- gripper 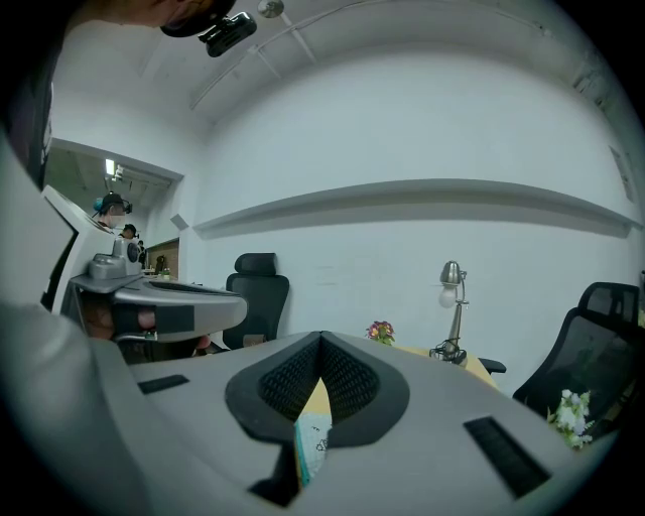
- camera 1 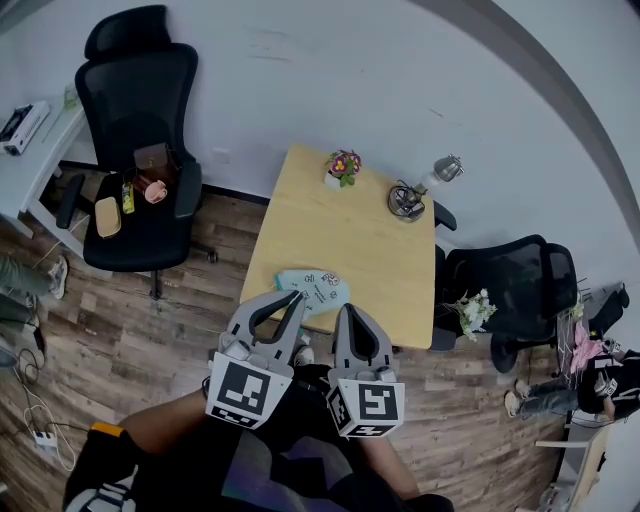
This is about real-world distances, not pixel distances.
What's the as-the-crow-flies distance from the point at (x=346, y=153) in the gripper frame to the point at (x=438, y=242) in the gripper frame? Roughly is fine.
The Euclidean distance from the point at (x=346, y=153) in the gripper frame to the point at (x=438, y=242) in the gripper frame measures 0.70 meters.
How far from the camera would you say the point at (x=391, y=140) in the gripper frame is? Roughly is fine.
The distance from the camera to the point at (x=391, y=140) in the gripper frame is 0.65 meters.
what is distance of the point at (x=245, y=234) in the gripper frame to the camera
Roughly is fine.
As far as I can tell, the point at (x=245, y=234) in the gripper frame is 1.24 meters from the camera.
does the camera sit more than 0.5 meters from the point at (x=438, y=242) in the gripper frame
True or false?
True.
